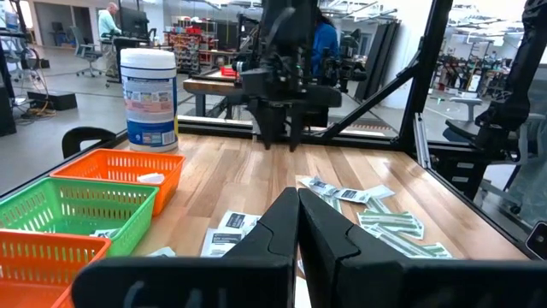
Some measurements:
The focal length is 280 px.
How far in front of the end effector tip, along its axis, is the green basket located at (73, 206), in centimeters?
About 22.9 cm along the axis.
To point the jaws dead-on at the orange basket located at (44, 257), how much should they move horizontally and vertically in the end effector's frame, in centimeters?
In the gripper's frame, pointing the fingers straight at the orange basket located at (44, 257) calls for a shift of 23.4 cm left and 12.6 cm down.
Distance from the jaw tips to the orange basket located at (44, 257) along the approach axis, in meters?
The orange basket located at (44, 257) is 0.118 m ahead.
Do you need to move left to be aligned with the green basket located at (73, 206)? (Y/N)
Y.
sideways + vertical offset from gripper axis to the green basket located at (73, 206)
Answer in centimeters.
The alignment correction needed for the green basket located at (73, 206) in the gripper's frame is 28.6 cm left and 13.4 cm down.
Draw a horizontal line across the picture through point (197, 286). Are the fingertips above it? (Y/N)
Y.
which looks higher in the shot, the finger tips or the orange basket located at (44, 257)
In the shot, the finger tips appear higher than the orange basket located at (44, 257).
